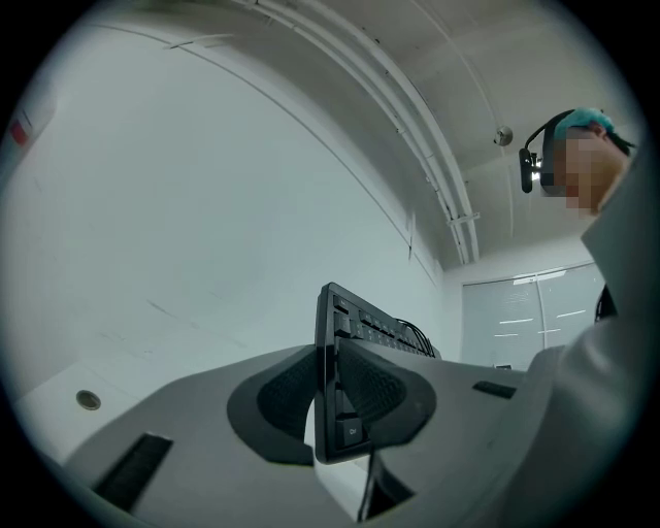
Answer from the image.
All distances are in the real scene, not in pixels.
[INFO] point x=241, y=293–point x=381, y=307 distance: 795 mm.
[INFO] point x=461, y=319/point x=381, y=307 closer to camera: Point x=381, y=307.
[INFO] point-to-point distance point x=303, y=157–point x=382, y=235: 737 mm.
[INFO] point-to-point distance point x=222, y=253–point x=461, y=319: 2707 mm.
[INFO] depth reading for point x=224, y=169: 470 mm.
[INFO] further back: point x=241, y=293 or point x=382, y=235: Point x=382, y=235.
